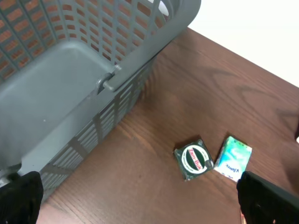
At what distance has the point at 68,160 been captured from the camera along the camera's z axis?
264 millimetres

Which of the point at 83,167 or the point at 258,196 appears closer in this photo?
the point at 258,196

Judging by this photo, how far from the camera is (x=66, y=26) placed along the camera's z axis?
436 millimetres

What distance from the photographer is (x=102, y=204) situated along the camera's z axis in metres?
0.372

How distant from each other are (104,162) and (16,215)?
32.8 cm

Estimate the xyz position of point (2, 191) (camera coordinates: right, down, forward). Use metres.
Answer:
(-0.055, 0.030, 0.072)

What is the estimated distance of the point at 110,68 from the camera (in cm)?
47.4

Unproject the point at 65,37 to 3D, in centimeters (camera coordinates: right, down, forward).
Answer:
(-19.9, -17.6, 46.8)

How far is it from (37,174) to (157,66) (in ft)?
1.447

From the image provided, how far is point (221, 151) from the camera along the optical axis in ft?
1.396

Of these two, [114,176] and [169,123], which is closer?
[114,176]

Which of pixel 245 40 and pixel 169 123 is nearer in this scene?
pixel 169 123

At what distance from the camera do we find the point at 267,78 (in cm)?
53.5

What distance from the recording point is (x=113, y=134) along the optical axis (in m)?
0.425

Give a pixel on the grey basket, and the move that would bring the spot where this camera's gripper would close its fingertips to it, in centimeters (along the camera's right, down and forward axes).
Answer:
(49, 74), offset (-22.0, -12.0, 35.2)

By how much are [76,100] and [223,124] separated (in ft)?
1.093

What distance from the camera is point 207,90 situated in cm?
49.7

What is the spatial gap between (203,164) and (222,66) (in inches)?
10.61
